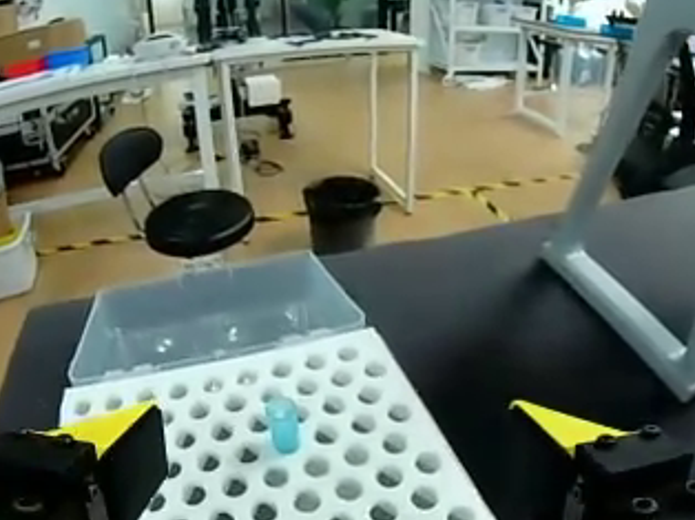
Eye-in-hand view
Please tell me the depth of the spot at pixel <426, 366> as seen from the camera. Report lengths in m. Its depth is about 0.261 meters.
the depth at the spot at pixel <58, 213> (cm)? 205.4 centimeters, roughly.
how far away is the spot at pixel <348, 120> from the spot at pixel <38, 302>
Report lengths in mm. Looks like 2368 millimeters.
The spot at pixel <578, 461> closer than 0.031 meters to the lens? nope
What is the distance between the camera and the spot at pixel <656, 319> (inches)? It's about 10.4 inches away.
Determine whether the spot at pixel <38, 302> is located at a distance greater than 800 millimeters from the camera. yep
